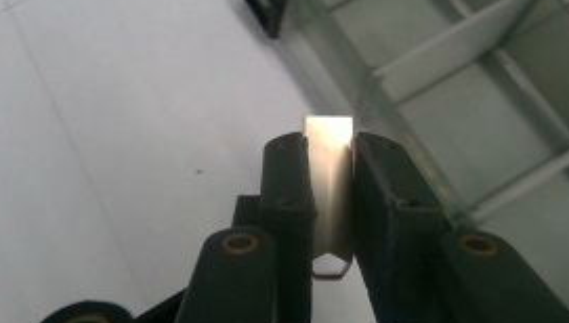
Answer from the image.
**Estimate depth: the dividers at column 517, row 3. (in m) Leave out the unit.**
0.141

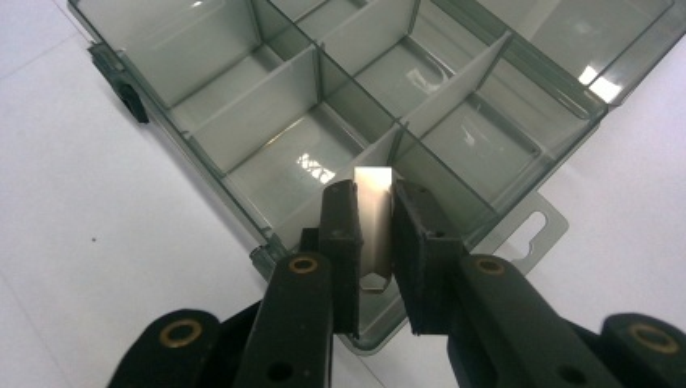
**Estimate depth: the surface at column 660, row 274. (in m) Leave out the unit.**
0.155

